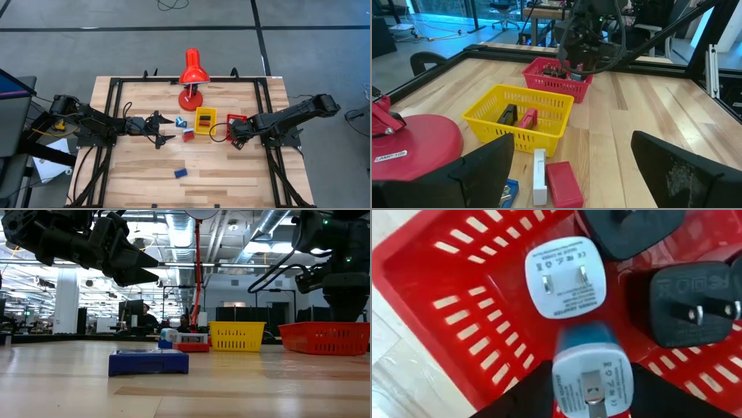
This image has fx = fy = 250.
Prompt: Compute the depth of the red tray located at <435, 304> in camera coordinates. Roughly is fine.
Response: 4 inches.

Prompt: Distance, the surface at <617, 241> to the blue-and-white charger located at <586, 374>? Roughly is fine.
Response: 2 inches.

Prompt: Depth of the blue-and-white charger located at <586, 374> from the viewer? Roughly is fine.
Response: 3 inches.

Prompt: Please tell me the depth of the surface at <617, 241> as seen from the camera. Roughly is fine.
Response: 3 inches.

